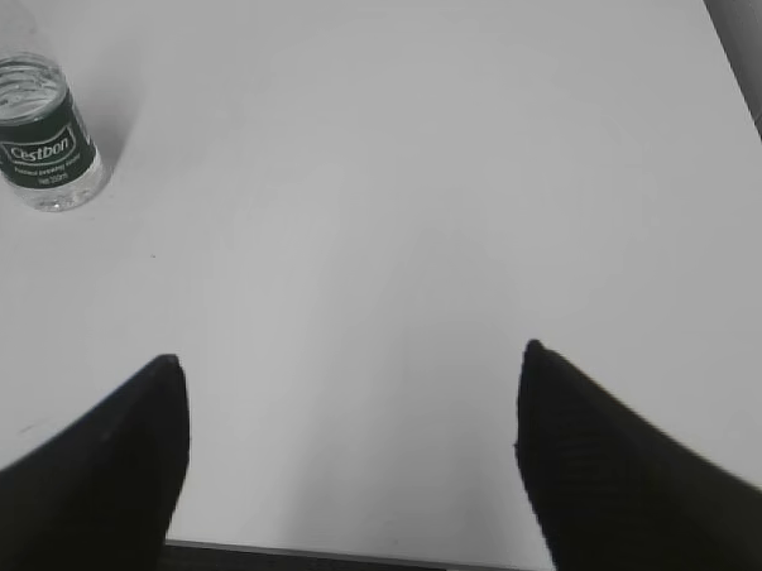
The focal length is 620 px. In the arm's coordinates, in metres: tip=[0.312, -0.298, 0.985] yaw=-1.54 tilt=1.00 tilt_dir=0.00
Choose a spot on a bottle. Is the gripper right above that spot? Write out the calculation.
Bottle: at (10, 90)
Going straight down, the gripper lands at: (333, 557)
Gap right in the picture ≈ -0.179 m
Gap up in the picture ≈ 0.228 m
Picture right, in the arm's axes = (cos(yaw), sin(yaw)) = (cos(-1.54), sin(-1.54)) = (0.031, -1.000)
Picture up, in the arm's axes = (-sin(yaw), cos(yaw)) = (1.000, 0.031)
Move = gap right * picture right + gap up * picture up = -0.179 * (0.031, -1.000) + 0.228 * (1.000, 0.031) = (0.222, 0.186) m
Target = tip + move = (0.312, -0.298) + (0.222, 0.186) = (0.534, -0.112) m
Length of the move = sqrt(0.222^2 + 0.186^2) = 0.290 m
Lined up (within 0.02 m)? 0.290 >= 0.02, so no
